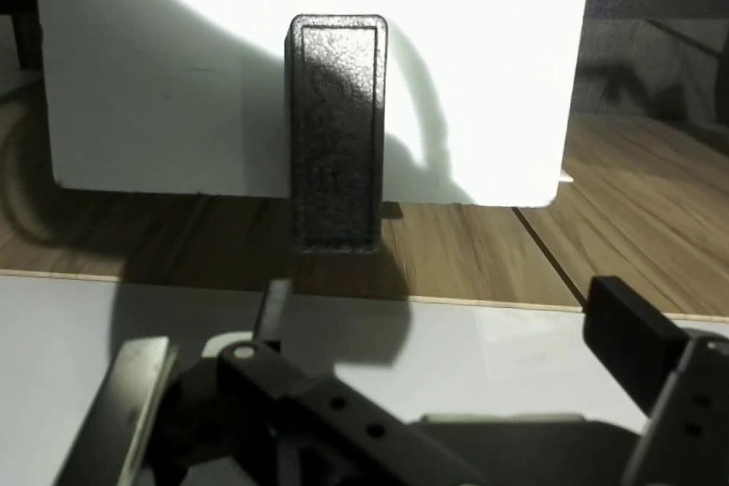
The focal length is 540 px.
Operator: Tell me if the black eraser would slide into a 0.06 meters opening without touching the sides.
Robot: Yep
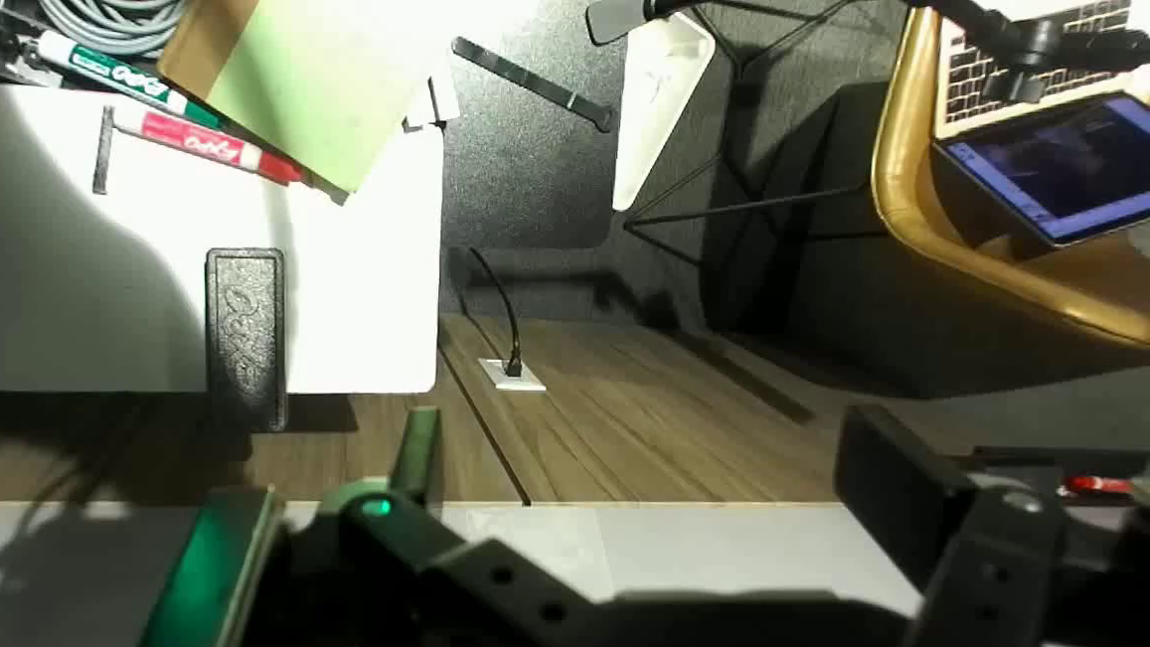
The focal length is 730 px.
Operator: Tell me if the black eraser block would slide into a 0.02 meters opening without touching the sides.
Robot: Nope
